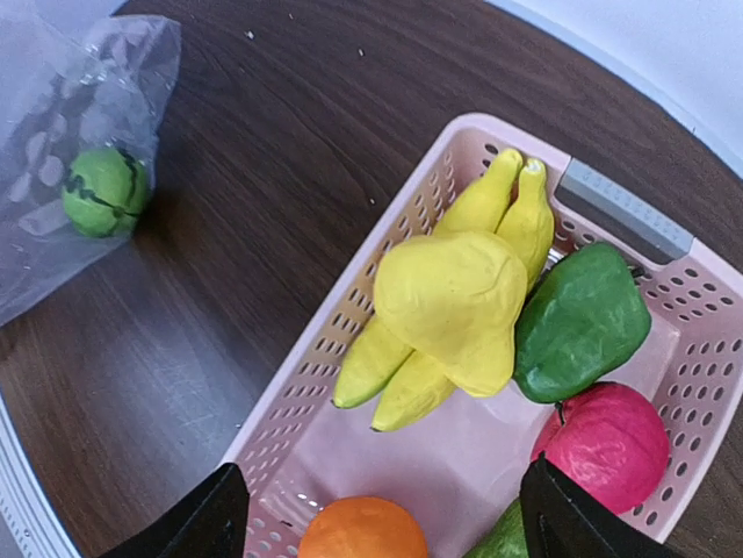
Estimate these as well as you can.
Which way along the image's horizontal axis does the pink basket @ x=305, y=453 need to go to meet the green pepper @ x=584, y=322? Reply with left or right.
=> right
Considering the location of the green pepper @ x=584, y=322, what displacement along the camera's left/right, up/down and forward/back would the orange @ x=365, y=526 need to reach it? In centimetres, please.
=> 11.2 centimeters to the right; 10.9 centimeters up; 0.0 centimeters forward
If the green pepper is your reference, is the pink basket @ x=305, y=453 up or down in this image?
=> down
